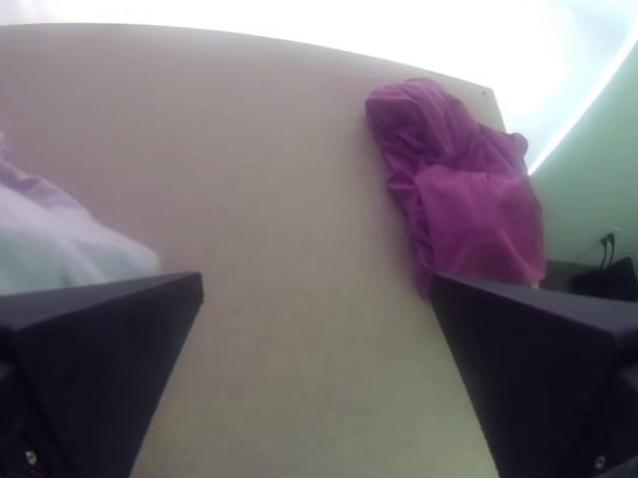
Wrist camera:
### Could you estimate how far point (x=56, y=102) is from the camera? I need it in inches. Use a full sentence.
The camera sees point (x=56, y=102) at a depth of 14.8 in.

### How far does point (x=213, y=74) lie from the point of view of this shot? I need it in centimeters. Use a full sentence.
In camera coordinates, point (x=213, y=74) has a depth of 43.3 cm.

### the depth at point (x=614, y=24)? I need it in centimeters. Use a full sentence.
The range from the camera to point (x=614, y=24) is 44.8 cm.

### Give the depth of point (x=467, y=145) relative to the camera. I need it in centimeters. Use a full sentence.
The depth of point (x=467, y=145) is 38.3 cm.

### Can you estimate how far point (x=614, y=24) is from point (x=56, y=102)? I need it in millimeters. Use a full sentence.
Point (x=56, y=102) and point (x=614, y=24) are 944 mm apart.

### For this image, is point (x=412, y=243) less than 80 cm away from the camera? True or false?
true

